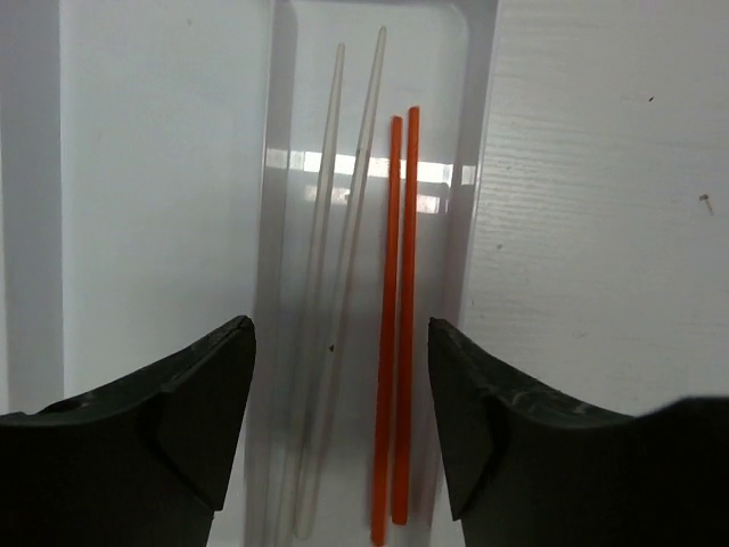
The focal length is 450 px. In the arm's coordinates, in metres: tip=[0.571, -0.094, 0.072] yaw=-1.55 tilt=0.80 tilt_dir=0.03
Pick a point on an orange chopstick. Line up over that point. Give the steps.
Orange chopstick: pixel (401, 490)
Where the gripper would land: (347, 306)
Offset right in the picture ≈ 0.025 m
Offset up in the picture ≈ -0.089 m
Picture right, in the arm's axes = (cos(yaw), sin(yaw)) = (cos(-1.55), sin(-1.55)) = (0.021, -1.000)
Picture up, in the arm's axes = (-sin(yaw), cos(yaw)) = (1.000, 0.021)
Move = offset right × picture right + offset up × picture up = 0.025 × (0.021, -1.000) + (-0.089) × (1.000, 0.021) = (-0.088, -0.027) m
Goal = tip + move = (0.571, -0.094) + (-0.088, -0.027) = (0.483, -0.121) m
Distance to move = √((-0.088)² + (-0.027)²) = 0.092 m
Already lined up (within 0.02 m)? 0.092 ≥ 0.02, so no
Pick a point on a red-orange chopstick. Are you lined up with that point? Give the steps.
Red-orange chopstick: pixel (385, 375)
Where the gripper would land: (347, 306)
Offset right in the picture ≈ 0.017 m
Offset up in the picture ≈ -0.032 m
Picture right, in the arm's axes = (cos(yaw), sin(yaw)) = (cos(-1.55), sin(-1.55)) = (0.021, -1.000)
Picture up, in the arm's axes = (-sin(yaw), cos(yaw)) = (1.000, 0.021)
Move = offset right × picture right + offset up × picture up = 0.017 × (0.021, -1.000) + (-0.032) × (1.000, 0.021) = (-0.032, -0.018) m
Goal = tip + move = (0.571, -0.094) + (-0.032, -0.018) = (0.539, -0.112) m
Distance to move = √((-0.032)² + (-0.018)²) = 0.037 m
Lined up (within 0.02 m)? 0.037 ≥ 0.02, so no
